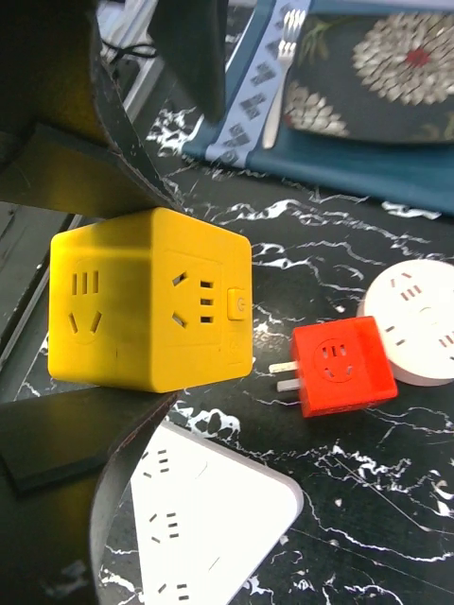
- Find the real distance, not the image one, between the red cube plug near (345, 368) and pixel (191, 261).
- 0.167 m or so.
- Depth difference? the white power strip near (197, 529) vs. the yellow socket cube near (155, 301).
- I'd say 0.131 m.
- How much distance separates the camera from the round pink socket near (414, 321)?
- 0.288 m or so.
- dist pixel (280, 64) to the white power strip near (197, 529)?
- Approximately 0.497 m.
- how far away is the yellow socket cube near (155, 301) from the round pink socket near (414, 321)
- 0.245 m or so.
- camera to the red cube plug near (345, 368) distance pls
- 0.252 m or so.
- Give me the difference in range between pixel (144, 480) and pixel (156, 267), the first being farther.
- Roughly 0.152 m.
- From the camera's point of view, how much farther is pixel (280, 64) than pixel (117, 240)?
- About 0.328 m.
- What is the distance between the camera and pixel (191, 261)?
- 0.126 m or so.
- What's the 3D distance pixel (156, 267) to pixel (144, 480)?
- Approximately 0.209 m.
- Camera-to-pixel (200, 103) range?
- Approximately 0.221 m.
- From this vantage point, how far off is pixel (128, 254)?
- Close to 0.118 m.
